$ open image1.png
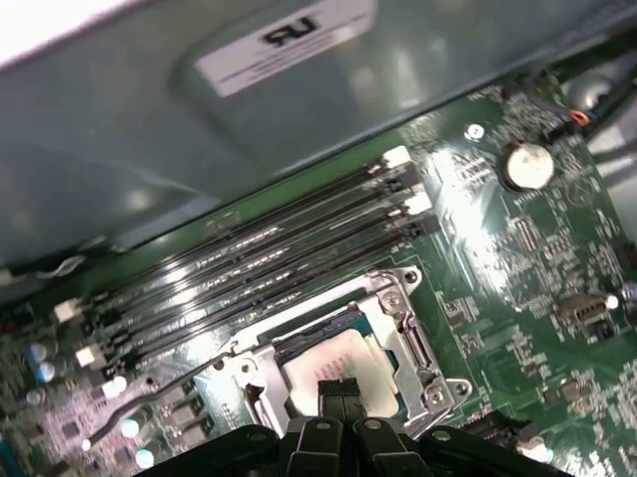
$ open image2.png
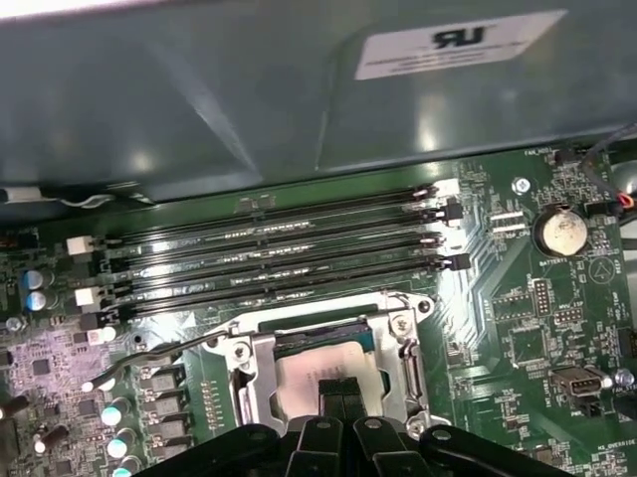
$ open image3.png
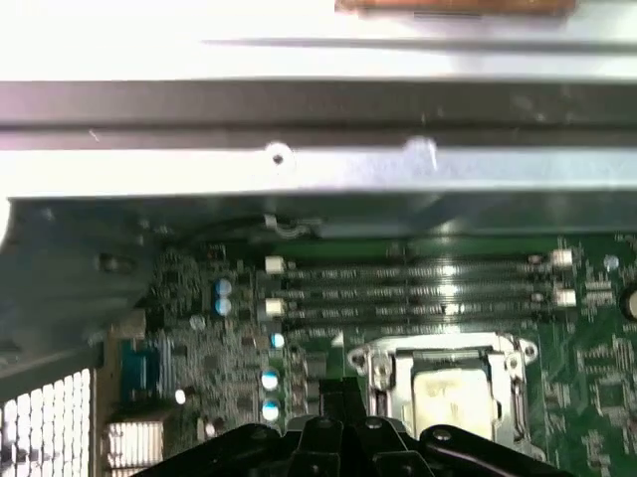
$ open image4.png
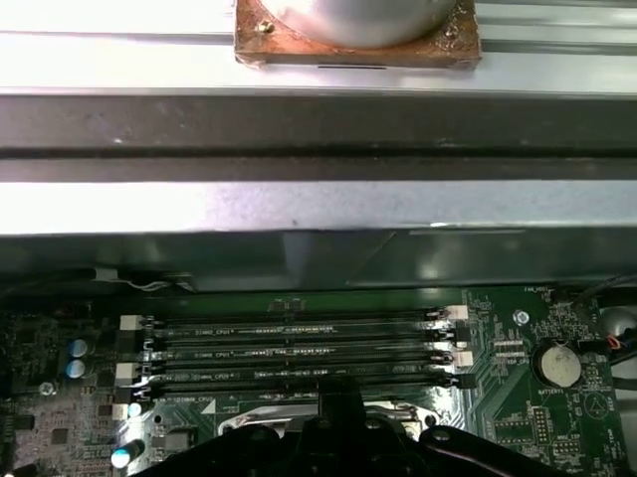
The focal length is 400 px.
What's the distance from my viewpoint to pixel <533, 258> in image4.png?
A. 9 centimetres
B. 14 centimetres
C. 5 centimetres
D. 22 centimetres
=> B
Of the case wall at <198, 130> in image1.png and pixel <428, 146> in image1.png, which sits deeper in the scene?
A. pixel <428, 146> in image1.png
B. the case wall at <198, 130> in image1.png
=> A
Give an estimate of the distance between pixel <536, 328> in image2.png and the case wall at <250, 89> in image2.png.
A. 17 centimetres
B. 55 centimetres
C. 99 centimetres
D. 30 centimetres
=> A
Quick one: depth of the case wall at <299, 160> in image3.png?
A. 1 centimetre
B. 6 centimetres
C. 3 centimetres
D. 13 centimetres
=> B
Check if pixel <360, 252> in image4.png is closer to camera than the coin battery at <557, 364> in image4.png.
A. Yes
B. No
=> A
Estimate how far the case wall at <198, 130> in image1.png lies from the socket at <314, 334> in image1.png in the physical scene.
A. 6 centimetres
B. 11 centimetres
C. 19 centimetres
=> B
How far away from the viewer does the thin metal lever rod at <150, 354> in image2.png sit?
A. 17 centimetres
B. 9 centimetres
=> A
